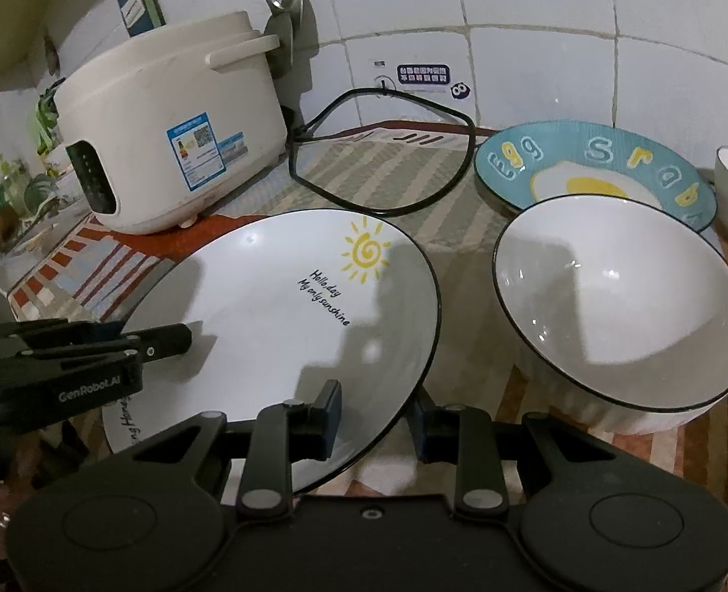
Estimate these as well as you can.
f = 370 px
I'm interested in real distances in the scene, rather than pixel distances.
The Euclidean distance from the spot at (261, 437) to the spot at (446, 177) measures 28.6 centimetres.
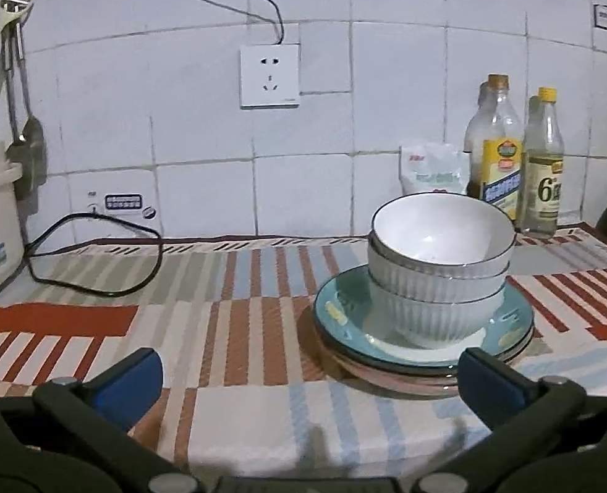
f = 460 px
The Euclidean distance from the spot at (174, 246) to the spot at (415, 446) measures 49.4 centimetres.
